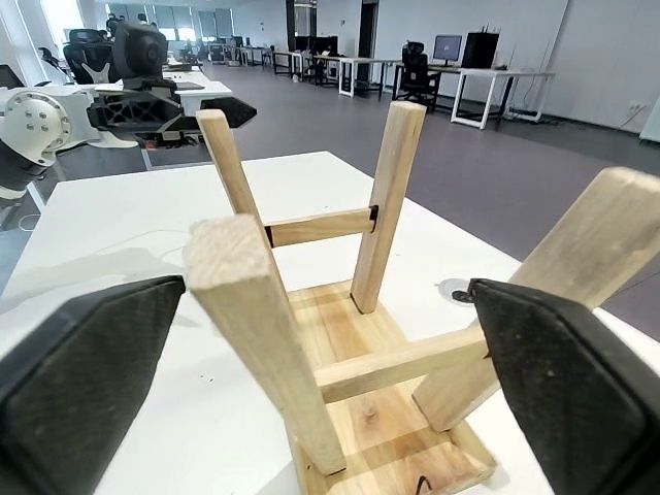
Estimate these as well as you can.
Input: Seen from the camera, which is farther off, the surface at (318, 403) or the surface at (30, 272)? Answer in a sentence.
Output: Given the surface at (318, 403) and the surface at (30, 272), the farther one from the lens is the surface at (30, 272).
Input: What distance is the crossbars at (396, 362) from the camera at? Answer in a sentence.
Output: The estimated depth of the crossbars at (396, 362) from the camera is 5.8 inches.
Input: How much distance separates the camera from the surface at (607, 275)? Answer in a sentence.
Output: By my estimate, the surface at (607, 275) is 4.4 inches from the camera.
Input: Is the surface at (241, 192) less than 6 inches out from the lens? Return a boolean.
Output: false
Input: Please report the distance between the lens and the surface at (414, 458). Answer in a sentence.
Output: By my estimate, the surface at (414, 458) is 8.6 inches from the camera.
Input: Is the surface at (106, 460) nearer than 5 inches to the camera or not? Return a boolean.
Output: true
Input: What is the distance between the camera and the surface at (635, 433)? Answer in a sentence.
Output: From the viewpoint of this photo, the surface at (635, 433) is 2.0 inches away.
Input: Now find how far the surface at (414, 458) is from the crossbars at (396, 362). Answer in a sentence.
Output: Between the crossbars at (396, 362) and the surface at (414, 458), the distance is 4.6 inches.
